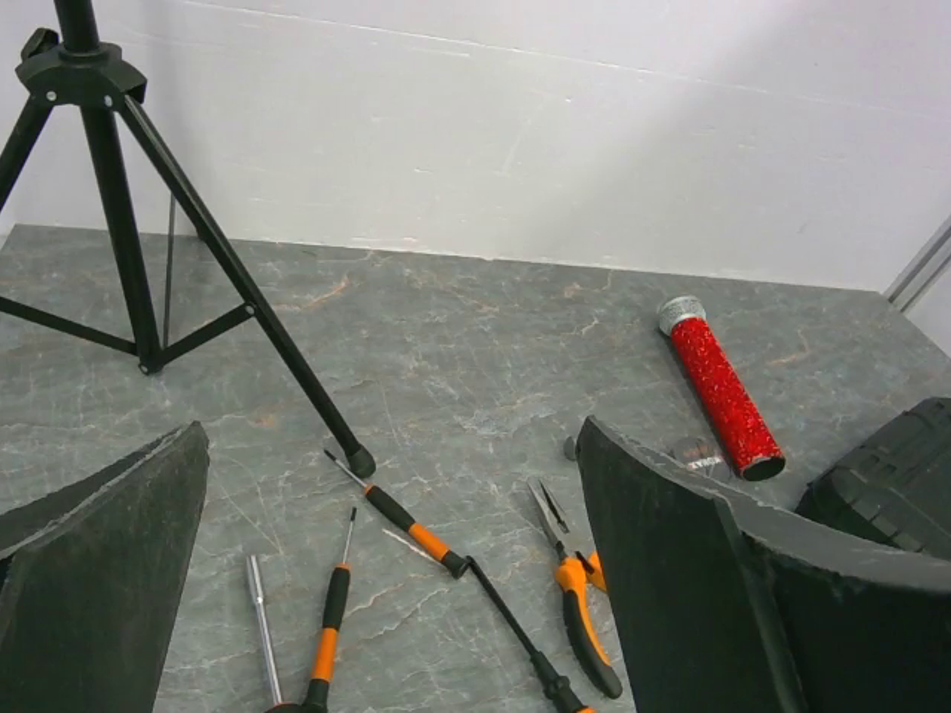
Which way should the camera pan to push the screwdrivers at [327, 632] out of the frame as quickly as possible: left or right?
A: left
B: right
B
Which side should I shove the screwdrivers at [327, 632] from, left or right, so it slides out of the frame across the more distant side edge?
A: left
B: right
A
